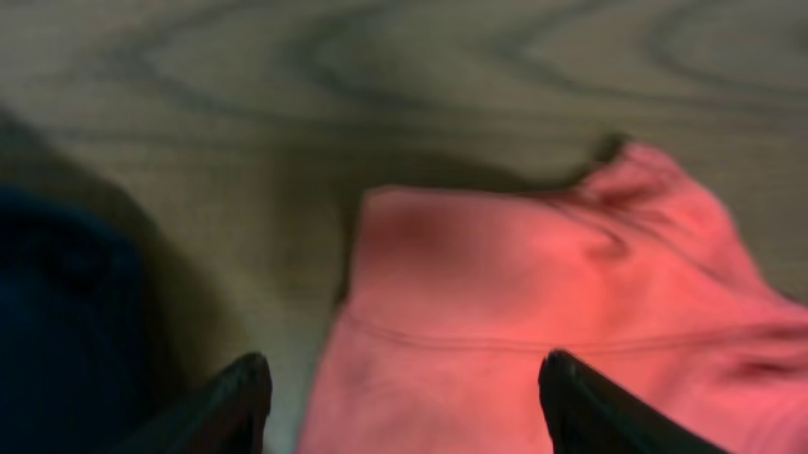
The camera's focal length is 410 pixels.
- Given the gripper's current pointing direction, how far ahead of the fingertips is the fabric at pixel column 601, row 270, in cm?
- ~10.9 centimeters.
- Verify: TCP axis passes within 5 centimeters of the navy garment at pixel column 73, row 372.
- No.
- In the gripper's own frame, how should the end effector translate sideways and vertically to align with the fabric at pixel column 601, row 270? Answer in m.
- Right: 0.100 meters and down: 0.040 meters.
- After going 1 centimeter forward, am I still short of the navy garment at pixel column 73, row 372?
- Yes.
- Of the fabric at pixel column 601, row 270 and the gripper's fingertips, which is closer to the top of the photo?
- The fabric at pixel column 601, row 270.
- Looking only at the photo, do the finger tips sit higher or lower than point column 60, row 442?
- Higher.
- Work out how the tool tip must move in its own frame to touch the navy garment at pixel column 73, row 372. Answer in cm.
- Left: 10.6 centimeters, down: 2.7 centimeters and forward: 2.5 centimeters.
